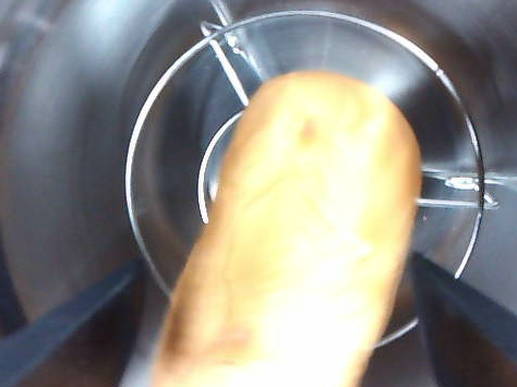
wrist view, how much up or down to line the jaws with the potato at (x=297, y=243)?
Answer:
Around 0.018 meters up, I think.
